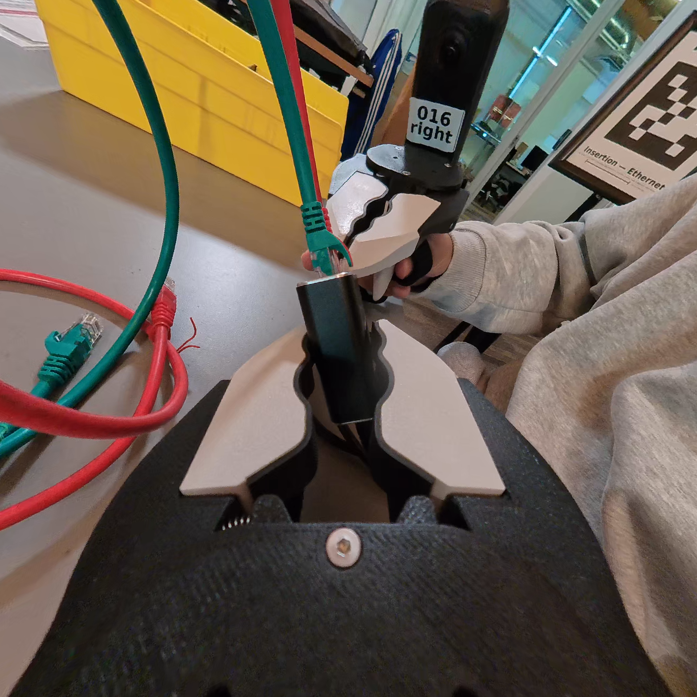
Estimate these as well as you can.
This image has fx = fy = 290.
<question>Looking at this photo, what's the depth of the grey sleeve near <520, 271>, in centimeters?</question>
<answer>Around 32.4 cm</answer>
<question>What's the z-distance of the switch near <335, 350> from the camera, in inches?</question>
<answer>Around 4.4 in</answer>
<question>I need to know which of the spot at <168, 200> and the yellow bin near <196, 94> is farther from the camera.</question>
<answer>The yellow bin near <196, 94></answer>
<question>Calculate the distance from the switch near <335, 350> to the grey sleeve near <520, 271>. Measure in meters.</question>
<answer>Around 0.301 m</answer>
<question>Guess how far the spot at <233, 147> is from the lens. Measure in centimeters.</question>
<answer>Around 32.2 cm</answer>
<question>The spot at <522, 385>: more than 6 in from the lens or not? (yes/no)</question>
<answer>Yes</answer>
